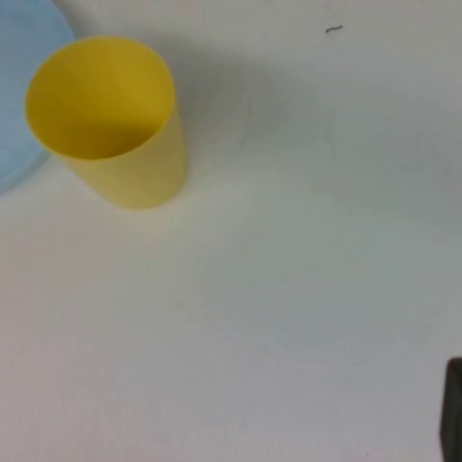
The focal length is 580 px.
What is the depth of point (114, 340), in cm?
36.8
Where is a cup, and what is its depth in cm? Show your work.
Pixel: (105, 115)
Edge pixels: (50, 56), (185, 173)
Size in pixels = sqrt((185 - 50)^2 + (173 - 56)^2) = 179 px
True size ≈ 10.6 cm
Depth = focal length * true size / size in pixels = 580 * 10.6 / 179 = 34.3 cm
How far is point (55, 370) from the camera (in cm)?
36.3
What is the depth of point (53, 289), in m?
0.379
